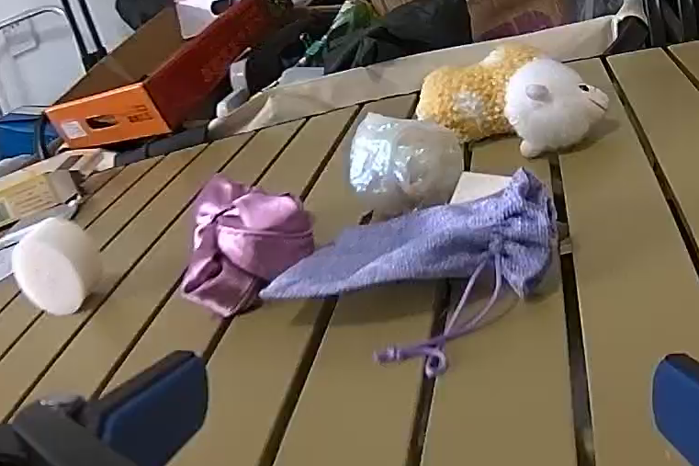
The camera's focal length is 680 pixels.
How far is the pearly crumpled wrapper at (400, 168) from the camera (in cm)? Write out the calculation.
True size ≈ 6.6 cm
Edges: (347, 160), (458, 178)
Size in pixels = √((458 − 347)² + (178 − 160)²) = 112 px
Depth = focal length × true size ÷ size in pixels = 680 × 6.6 ÷ 112 = 40.1 cm
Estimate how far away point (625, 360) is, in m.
0.250
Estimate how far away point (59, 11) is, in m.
1.256
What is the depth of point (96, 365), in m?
0.346
